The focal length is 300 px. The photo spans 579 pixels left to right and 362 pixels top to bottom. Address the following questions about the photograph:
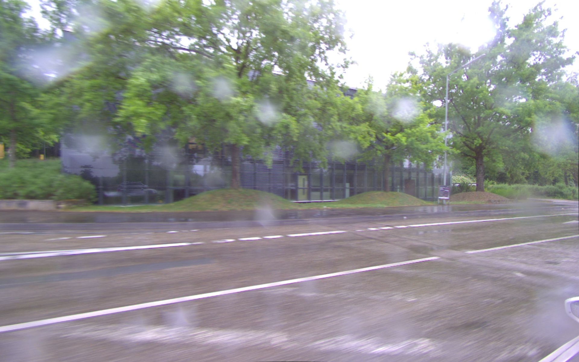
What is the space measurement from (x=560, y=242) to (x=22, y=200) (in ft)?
60.4

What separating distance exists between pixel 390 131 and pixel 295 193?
9.46 m

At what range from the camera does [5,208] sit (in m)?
11.8

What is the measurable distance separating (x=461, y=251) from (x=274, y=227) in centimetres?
495

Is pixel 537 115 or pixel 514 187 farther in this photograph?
pixel 514 187

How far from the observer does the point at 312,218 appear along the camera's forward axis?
11.1 meters

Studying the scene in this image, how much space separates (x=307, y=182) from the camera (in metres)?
26.6

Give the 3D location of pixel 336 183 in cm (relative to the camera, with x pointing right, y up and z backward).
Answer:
(464, -6, -3092)

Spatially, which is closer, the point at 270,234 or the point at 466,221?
the point at 270,234

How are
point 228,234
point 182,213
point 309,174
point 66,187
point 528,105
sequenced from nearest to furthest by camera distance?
1. point 228,234
2. point 182,213
3. point 66,187
4. point 528,105
5. point 309,174

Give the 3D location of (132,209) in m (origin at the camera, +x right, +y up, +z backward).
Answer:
(-6.62, -1.05, -12.36)

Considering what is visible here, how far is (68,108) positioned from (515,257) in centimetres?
1577

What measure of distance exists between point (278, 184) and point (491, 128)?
18071 millimetres

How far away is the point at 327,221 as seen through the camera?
36.9 ft

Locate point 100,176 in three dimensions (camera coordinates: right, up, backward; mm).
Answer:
(-12115, 379, -18838)

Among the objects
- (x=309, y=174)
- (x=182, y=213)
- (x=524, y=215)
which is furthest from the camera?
(x=309, y=174)

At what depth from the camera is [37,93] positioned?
13.2m

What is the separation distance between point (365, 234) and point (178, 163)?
16496 mm

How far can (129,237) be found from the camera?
7.25 meters

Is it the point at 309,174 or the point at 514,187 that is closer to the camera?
the point at 309,174

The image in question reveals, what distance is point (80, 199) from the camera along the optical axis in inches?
523

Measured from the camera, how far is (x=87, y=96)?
10.6 m

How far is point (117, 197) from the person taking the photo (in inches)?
765
